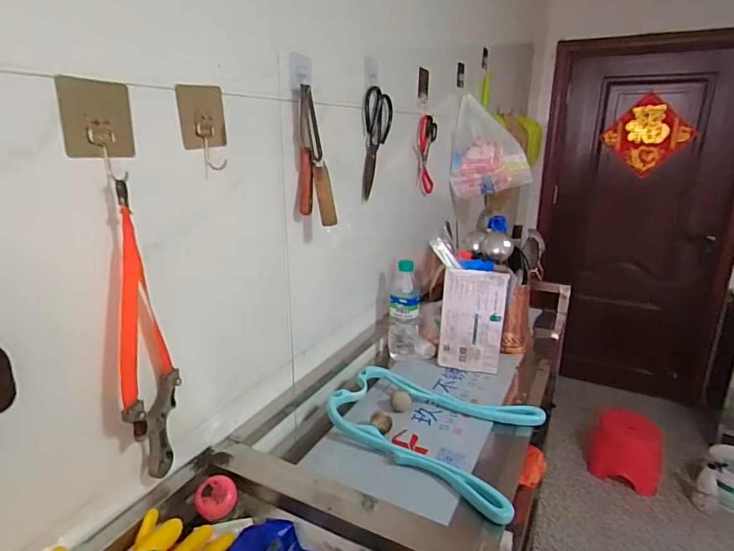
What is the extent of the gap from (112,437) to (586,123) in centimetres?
249.3

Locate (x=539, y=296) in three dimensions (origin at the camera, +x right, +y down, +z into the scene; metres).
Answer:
(0.498, 0.061, 1.322)

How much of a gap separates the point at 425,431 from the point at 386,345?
0.285 meters

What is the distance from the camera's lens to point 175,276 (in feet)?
1.732

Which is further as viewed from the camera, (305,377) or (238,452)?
(305,377)

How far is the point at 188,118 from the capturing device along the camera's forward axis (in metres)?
0.496

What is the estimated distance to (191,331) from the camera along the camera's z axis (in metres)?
0.555

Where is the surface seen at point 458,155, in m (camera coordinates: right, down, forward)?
(0.256, -0.333, 1.274)

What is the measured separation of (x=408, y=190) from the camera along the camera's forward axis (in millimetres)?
1073

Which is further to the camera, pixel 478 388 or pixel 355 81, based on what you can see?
pixel 478 388

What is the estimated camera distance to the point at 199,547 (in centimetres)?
49.1

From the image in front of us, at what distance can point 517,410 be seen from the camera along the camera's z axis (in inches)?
31.28

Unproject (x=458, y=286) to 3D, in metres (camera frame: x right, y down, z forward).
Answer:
(0.184, 0.022, 0.922)

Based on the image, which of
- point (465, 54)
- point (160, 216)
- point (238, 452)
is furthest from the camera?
point (465, 54)

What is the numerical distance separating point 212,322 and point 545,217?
2294 millimetres

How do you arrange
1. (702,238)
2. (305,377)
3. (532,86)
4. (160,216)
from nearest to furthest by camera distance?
(160,216)
(305,377)
(702,238)
(532,86)

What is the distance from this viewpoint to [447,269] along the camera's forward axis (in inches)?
36.60

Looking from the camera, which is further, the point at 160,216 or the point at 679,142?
the point at 679,142

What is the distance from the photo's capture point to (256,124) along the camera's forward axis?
0.594m

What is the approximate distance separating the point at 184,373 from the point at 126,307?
138 millimetres

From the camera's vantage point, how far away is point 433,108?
1.281 m

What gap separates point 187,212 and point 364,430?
1.404 feet

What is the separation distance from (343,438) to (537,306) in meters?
0.781
